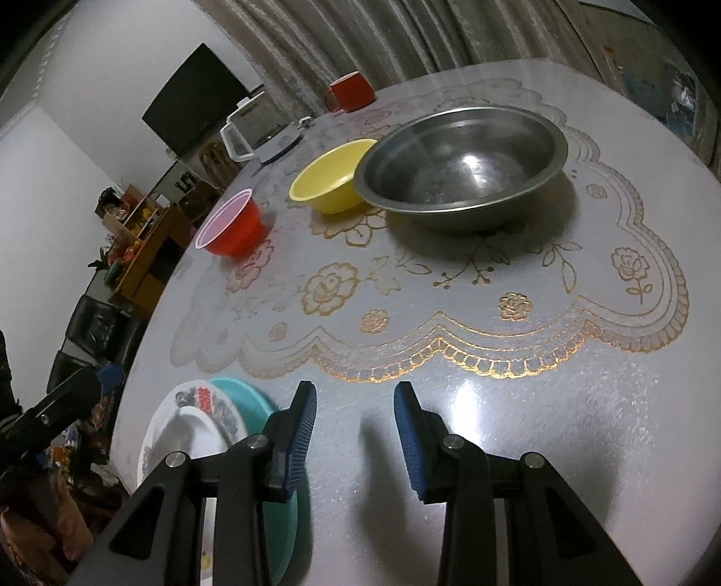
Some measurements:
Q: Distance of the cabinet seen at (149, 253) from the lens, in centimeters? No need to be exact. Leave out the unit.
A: 216
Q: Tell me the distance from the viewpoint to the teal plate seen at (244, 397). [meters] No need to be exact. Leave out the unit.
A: 0.20
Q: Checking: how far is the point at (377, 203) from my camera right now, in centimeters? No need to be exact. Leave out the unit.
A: 17
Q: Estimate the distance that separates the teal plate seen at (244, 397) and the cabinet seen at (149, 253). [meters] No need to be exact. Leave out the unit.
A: 2.85
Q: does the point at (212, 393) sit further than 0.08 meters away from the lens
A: Yes
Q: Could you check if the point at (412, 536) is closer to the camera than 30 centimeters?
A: Yes
